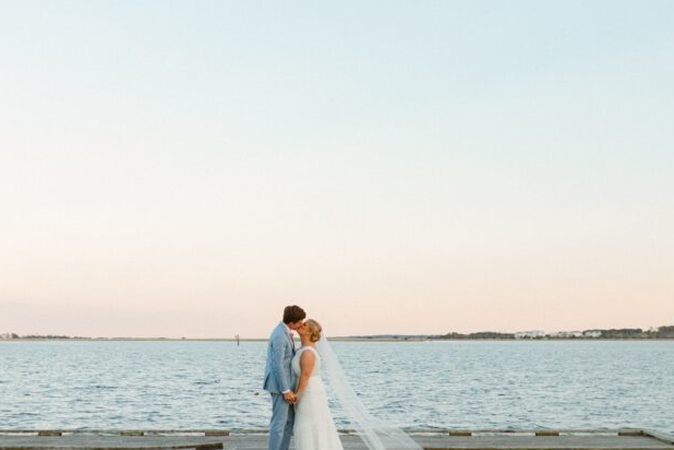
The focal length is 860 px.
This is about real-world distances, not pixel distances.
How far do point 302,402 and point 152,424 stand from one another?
89.7 ft

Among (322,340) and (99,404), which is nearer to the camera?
(322,340)

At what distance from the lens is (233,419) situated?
41.2 m

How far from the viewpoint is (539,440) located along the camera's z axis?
56.6 feet

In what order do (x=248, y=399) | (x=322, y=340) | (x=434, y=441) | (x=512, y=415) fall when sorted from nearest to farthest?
(x=322, y=340) < (x=434, y=441) < (x=512, y=415) < (x=248, y=399)

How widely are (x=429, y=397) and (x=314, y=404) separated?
4680cm

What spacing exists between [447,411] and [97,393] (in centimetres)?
2765

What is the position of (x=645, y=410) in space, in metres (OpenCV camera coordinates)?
(17.89, 10.78, 50.53)

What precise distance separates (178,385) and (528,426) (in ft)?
137

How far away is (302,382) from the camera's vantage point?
12485 mm

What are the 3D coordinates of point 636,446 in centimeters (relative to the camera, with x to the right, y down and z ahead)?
(549, 406, 1595)

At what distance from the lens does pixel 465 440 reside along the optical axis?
1618 centimetres

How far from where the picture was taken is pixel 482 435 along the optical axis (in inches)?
733

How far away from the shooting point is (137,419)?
40880mm

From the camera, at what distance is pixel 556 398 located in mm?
59135

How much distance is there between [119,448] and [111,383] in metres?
63.7

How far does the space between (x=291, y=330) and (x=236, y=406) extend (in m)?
38.8

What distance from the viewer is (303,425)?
12537 mm

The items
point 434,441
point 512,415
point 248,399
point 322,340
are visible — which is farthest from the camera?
point 248,399

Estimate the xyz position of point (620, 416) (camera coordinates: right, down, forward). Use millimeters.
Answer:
(15003, 10190, 46085)

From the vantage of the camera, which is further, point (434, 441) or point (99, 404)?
point (99, 404)

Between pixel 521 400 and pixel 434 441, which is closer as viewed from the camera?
pixel 434 441

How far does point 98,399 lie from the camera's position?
5583 centimetres
